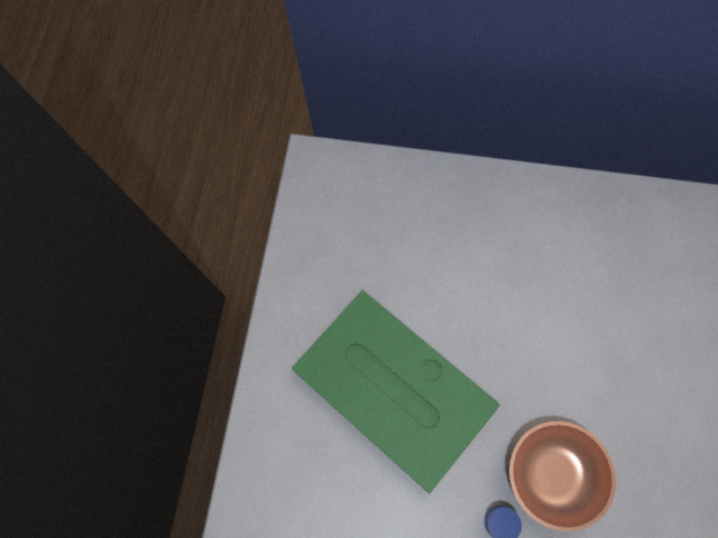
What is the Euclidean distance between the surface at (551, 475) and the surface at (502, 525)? 2.4 inches
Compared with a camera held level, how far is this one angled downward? 72°
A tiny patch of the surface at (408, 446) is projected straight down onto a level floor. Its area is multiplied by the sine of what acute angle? 90°
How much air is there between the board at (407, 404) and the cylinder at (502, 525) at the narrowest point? 1.8 inches
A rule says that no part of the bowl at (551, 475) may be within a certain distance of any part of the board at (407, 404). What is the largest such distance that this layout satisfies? 1.1 inches
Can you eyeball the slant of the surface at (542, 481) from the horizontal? 0°
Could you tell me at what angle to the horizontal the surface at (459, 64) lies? 90°
